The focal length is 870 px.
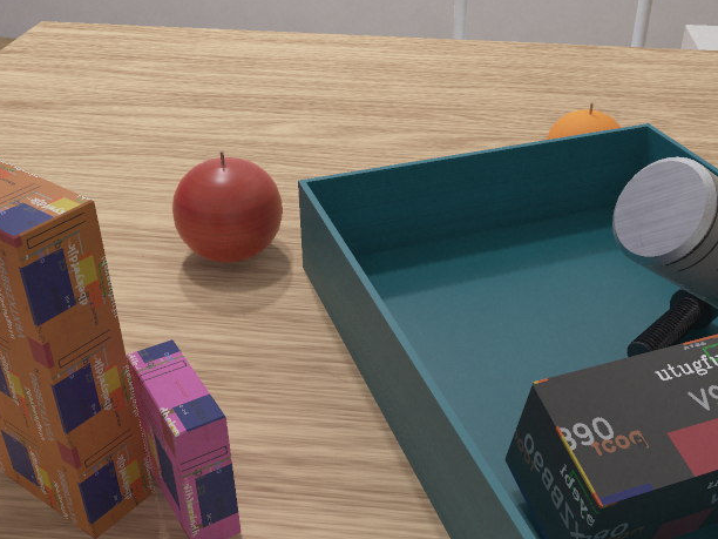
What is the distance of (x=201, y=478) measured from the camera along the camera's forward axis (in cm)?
42.6

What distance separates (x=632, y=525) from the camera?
41.0cm

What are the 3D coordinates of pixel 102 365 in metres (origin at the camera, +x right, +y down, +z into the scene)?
(-0.122, 0.046, 0.422)

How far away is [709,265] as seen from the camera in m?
0.488

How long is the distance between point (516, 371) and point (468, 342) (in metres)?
0.042

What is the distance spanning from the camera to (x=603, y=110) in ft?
3.034

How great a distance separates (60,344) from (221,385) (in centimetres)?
17.4

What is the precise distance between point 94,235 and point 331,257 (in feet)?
0.705

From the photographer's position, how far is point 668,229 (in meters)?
0.483

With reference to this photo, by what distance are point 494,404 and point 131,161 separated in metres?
0.458

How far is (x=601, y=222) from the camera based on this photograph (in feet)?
2.366

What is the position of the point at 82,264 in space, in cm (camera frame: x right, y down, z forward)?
(-12.2, -0.2, 39.2)

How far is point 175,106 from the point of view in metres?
0.942

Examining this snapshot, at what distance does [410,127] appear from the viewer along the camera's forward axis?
89.2cm

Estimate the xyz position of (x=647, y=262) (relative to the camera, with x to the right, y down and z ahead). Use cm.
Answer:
(16.4, -0.4, 49.0)

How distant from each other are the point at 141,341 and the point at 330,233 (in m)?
0.150

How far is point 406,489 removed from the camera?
19.03 inches
